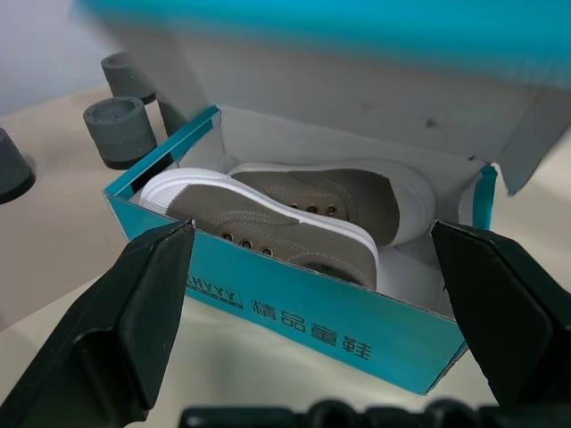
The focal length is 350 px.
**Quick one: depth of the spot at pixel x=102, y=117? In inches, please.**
about 14.3 in

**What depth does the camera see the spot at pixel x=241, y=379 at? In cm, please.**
about 21.8 cm

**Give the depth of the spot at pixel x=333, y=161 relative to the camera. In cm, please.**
about 26.5 cm

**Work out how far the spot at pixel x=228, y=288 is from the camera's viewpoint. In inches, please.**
about 8.6 in

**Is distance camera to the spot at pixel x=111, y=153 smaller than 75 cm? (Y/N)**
Y

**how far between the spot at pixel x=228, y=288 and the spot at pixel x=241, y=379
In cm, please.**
about 5.8 cm

